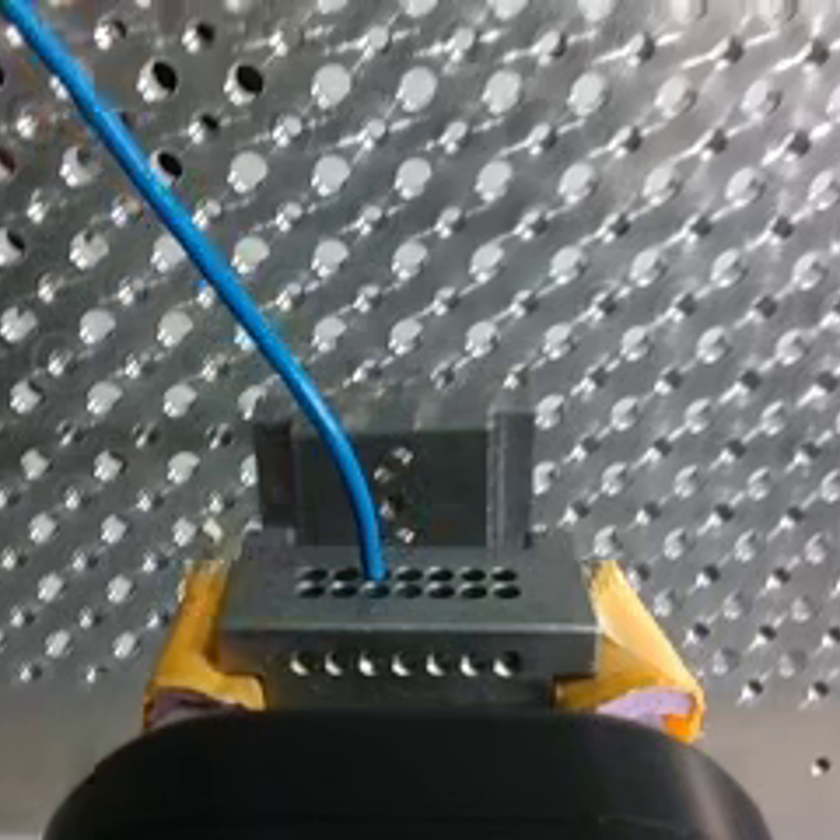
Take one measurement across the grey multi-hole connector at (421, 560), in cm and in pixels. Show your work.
True span ≈ 4.0 cm
Edges: (236, 560), (575, 560)
Span in the image = 575 - 236 = 339 px
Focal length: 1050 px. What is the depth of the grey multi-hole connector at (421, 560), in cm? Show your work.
Distance = focal length * true span / span in the image = 1050 * 4.0 / 339 = 12.4 cm
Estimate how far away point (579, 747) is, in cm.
8.1
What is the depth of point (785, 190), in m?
0.26
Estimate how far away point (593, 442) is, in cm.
28.8
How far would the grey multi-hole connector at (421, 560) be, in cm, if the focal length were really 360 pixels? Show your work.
Distance = focal length * true span / span in the image = 360 * 4.0 / 339 = 4.2 cm
